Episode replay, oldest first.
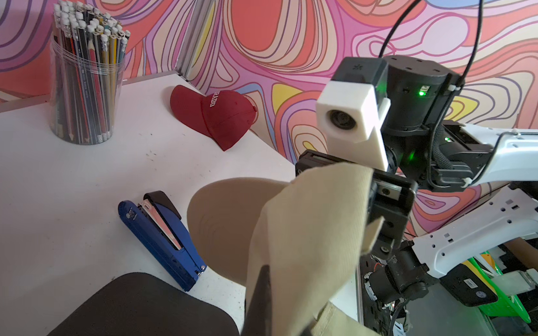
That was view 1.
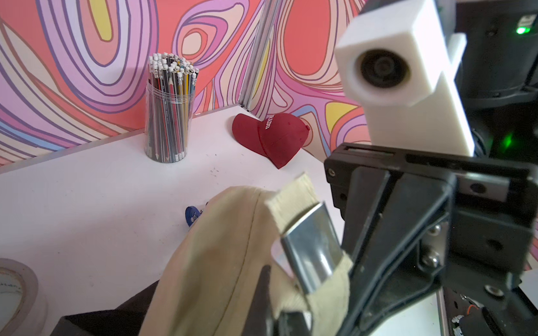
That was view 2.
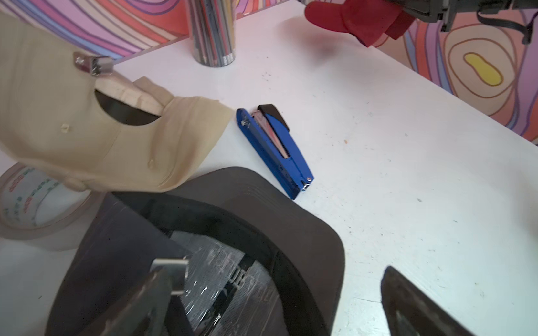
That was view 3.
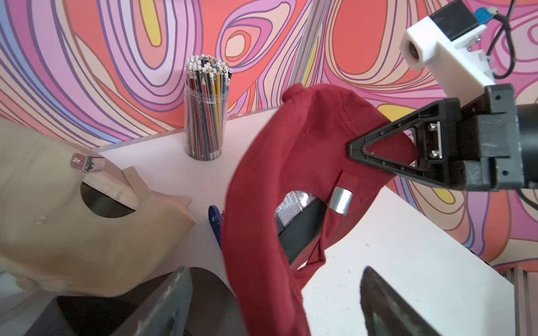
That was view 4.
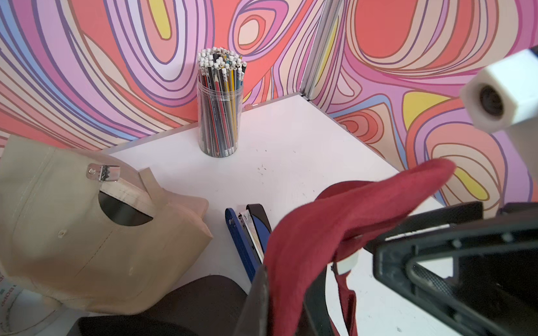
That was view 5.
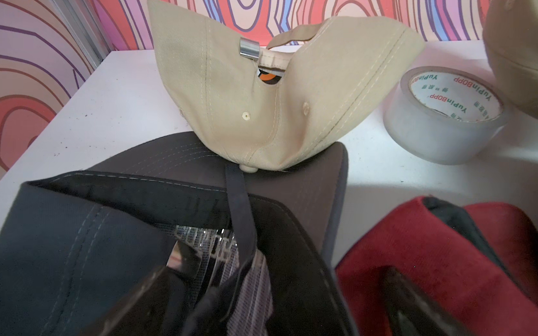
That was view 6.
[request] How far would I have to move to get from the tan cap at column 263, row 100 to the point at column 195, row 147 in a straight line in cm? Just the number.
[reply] 7.7
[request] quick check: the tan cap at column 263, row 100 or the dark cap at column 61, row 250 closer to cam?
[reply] dark cap
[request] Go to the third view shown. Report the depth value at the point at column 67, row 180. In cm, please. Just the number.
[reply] 17.8
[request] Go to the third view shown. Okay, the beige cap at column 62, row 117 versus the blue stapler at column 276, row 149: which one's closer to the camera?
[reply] beige cap
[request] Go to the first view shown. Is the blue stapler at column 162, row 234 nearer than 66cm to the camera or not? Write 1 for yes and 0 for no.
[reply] 1
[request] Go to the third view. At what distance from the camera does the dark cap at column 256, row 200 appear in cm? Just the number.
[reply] 27.0
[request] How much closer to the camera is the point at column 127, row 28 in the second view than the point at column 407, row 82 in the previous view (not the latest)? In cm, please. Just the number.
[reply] 13.3
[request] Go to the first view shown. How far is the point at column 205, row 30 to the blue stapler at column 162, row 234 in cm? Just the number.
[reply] 60.7
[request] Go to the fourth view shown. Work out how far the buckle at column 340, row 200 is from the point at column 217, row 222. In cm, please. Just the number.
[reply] 24.2
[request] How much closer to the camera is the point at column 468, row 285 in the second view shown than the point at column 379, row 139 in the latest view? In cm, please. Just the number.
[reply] 12.0
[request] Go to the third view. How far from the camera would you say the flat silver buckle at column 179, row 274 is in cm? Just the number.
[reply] 13.5
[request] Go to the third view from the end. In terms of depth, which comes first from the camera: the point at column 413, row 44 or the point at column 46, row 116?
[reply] point at column 413, row 44
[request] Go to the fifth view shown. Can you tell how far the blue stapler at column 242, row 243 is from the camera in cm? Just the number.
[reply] 34.3
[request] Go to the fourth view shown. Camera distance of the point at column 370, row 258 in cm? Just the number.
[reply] 41.1
